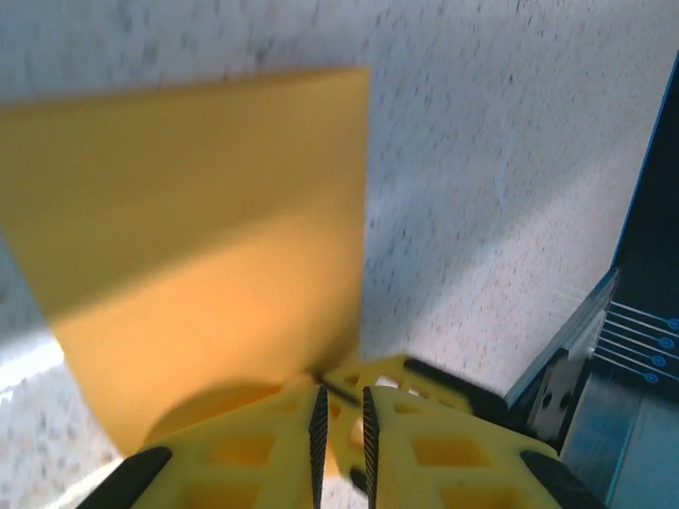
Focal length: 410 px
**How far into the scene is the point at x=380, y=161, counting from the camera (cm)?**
15.6 cm or so.

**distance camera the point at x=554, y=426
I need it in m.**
The point at x=554, y=426 sits about 0.132 m away.

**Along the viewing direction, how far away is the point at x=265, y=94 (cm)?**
I'd estimate 11.3 cm.

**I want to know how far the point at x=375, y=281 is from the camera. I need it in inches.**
That's 7.1 in.

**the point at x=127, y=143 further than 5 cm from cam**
Yes

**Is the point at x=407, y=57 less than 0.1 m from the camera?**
No

